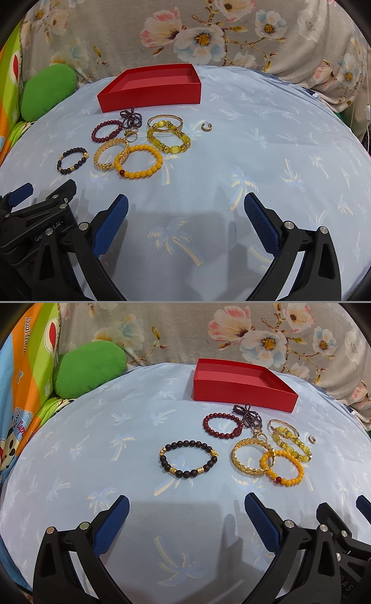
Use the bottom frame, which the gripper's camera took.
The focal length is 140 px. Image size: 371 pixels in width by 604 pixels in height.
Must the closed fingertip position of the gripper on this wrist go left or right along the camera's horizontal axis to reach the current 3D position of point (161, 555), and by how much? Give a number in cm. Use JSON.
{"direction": "left", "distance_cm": 2.0}

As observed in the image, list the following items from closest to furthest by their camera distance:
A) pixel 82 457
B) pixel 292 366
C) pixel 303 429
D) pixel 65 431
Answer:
pixel 82 457, pixel 303 429, pixel 65 431, pixel 292 366

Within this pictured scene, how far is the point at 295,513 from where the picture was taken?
112mm

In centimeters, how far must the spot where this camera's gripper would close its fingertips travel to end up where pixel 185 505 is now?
1.6

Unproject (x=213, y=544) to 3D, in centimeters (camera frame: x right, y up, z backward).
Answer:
(2.4, -8.0, -10.4)

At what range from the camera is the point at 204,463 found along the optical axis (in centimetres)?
16.8

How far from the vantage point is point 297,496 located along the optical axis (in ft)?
0.410

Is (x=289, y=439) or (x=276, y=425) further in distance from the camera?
(x=276, y=425)

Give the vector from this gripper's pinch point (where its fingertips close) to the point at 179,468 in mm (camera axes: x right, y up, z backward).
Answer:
(-7, 17, -32)

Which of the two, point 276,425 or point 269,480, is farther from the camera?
point 276,425

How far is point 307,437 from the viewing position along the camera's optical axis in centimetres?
19.5

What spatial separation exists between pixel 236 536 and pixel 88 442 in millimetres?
248

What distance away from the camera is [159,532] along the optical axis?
0.371 feet

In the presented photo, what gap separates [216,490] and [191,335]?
0.594 meters

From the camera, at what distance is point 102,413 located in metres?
0.264

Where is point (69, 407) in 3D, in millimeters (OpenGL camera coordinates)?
(-368, 147, -323)

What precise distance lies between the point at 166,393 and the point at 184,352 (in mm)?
364

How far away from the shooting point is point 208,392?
26.3cm

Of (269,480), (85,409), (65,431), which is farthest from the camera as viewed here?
(85,409)

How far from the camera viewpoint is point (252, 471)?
0.151m

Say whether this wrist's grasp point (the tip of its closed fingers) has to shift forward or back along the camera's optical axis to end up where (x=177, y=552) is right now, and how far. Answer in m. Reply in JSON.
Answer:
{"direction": "back", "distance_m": 0.031}

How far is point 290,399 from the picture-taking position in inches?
9.19

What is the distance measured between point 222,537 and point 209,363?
48.6 cm

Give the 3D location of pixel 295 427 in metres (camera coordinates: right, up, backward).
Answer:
(0.214, 0.049, -0.213)

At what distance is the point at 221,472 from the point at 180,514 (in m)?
0.065

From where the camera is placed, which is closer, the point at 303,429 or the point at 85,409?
the point at 303,429

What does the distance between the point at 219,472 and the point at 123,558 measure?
13.4cm
